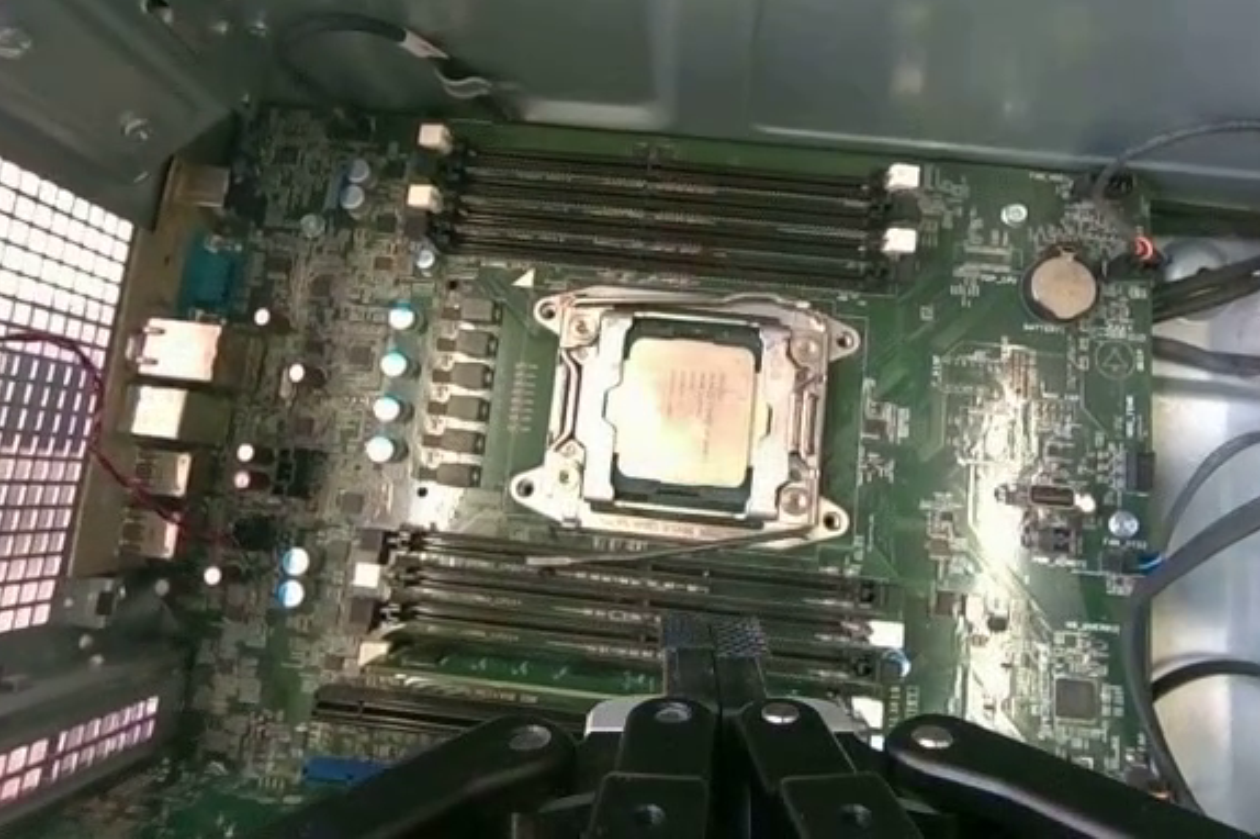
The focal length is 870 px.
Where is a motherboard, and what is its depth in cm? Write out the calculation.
Position in the image: (516, 394)
Edge pixels: (142, 469), (1142, 522)
Size in the image = sqrt((1142 - 142)^2 + (522 - 469)^2) = 1001 px
Actual size: about 30.3 cm
Distance from the camera = focal length * actual size / size in the image = 870 * 30.3 / 1001 = 26.3 cm
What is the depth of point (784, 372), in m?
0.269
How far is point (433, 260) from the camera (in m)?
0.278
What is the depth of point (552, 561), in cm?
26.6
